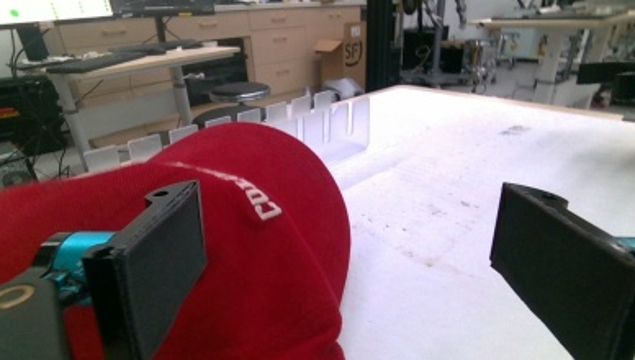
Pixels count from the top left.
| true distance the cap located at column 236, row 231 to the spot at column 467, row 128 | 448 millimetres |
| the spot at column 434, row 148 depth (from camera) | 452 millimetres |
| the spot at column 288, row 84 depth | 3162 millimetres |
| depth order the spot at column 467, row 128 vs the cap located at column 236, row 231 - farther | The spot at column 467, row 128 |
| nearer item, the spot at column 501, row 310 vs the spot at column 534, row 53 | The spot at column 501, row 310 |
